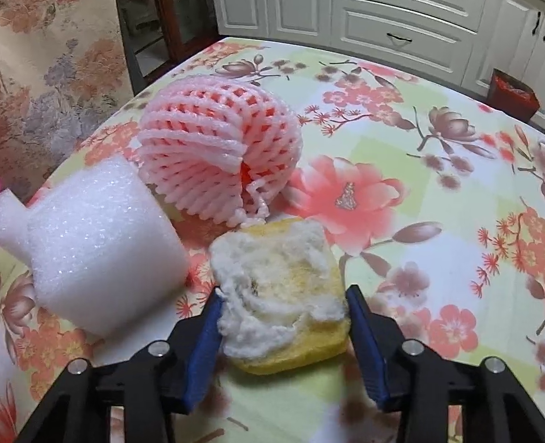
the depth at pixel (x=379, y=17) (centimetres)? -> 106.8
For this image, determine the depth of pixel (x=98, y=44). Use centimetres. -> 38.7
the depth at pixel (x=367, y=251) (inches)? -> 5.9
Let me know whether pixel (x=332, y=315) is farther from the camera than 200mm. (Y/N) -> N
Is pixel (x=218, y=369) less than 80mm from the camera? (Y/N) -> N
